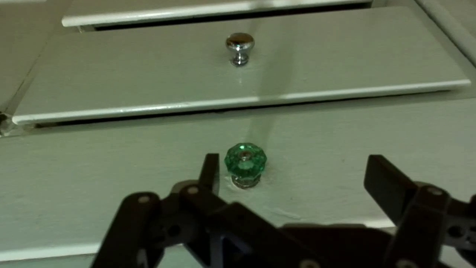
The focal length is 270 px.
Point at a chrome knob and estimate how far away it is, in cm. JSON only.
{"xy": [240, 48], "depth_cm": 27.7}
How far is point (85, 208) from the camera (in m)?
0.206
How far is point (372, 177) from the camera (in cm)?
15.1
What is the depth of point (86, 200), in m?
0.210
